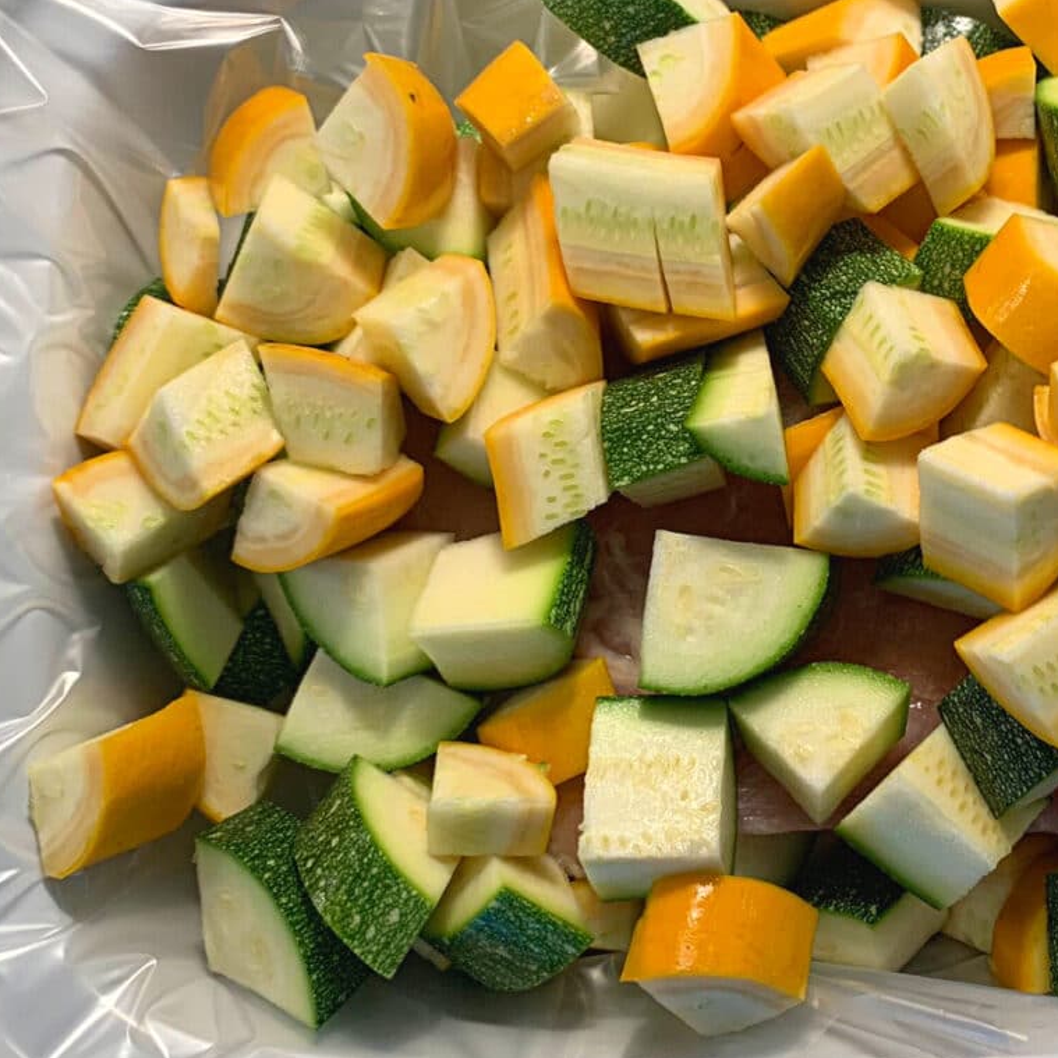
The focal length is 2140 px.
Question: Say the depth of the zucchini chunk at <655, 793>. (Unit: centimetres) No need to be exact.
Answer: 34

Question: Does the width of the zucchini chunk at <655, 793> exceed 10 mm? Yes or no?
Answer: Yes.

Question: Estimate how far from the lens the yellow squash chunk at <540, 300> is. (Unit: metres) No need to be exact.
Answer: 0.35

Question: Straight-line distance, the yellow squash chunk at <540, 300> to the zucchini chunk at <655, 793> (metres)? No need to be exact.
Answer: 0.08

